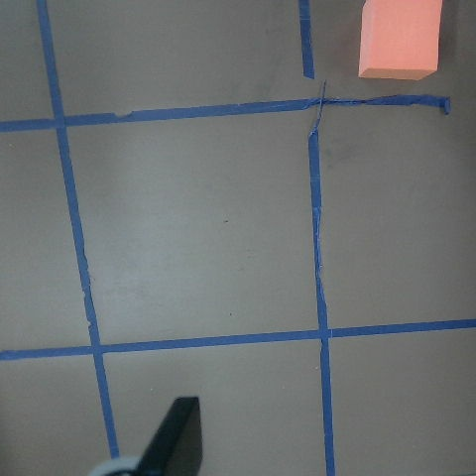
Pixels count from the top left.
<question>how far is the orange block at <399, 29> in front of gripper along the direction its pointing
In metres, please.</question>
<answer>0.245 metres.</answer>
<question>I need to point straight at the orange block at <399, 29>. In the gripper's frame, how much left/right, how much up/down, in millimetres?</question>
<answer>Right: 65 millimetres, up: 208 millimetres.</answer>
